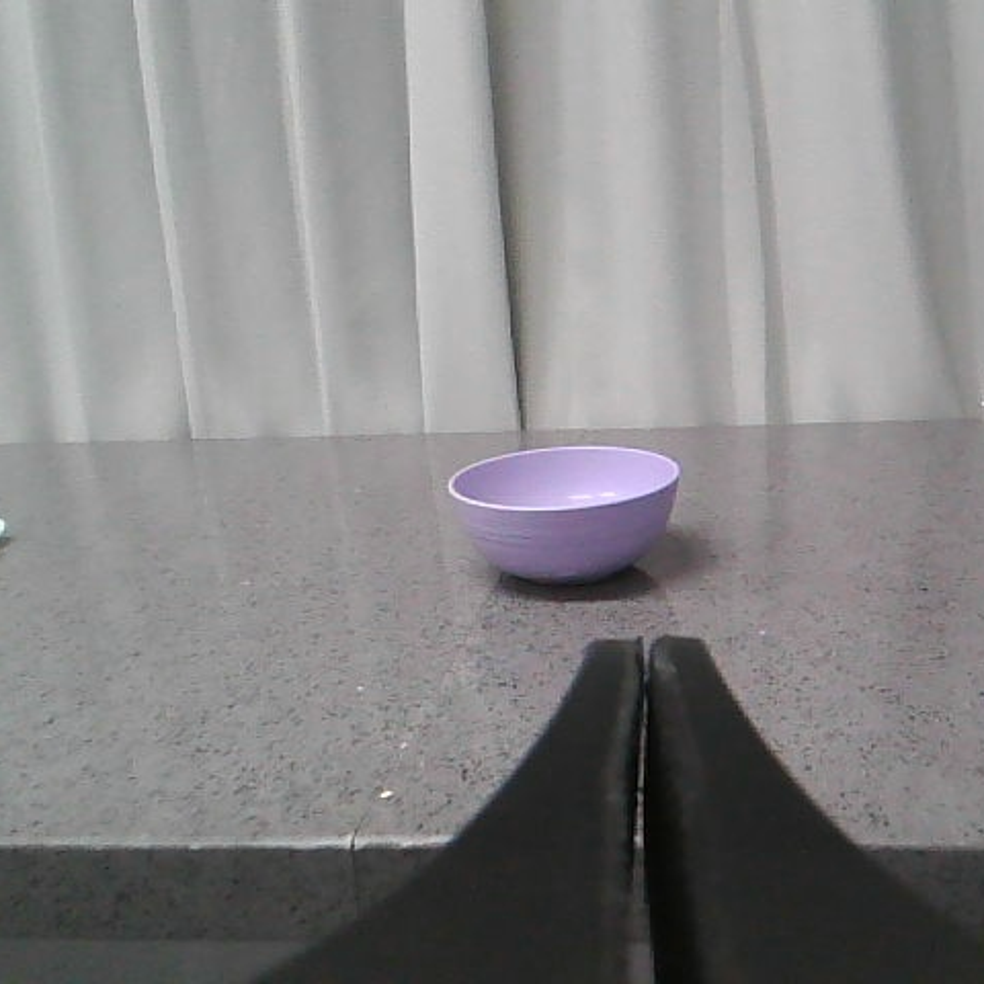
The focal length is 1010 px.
Should the jaws be shifted right to match up with the bowl? Answer: nope
Along the gripper's pointing direction, how far is the fingertip plane from the bowl? Answer: 14.8 in
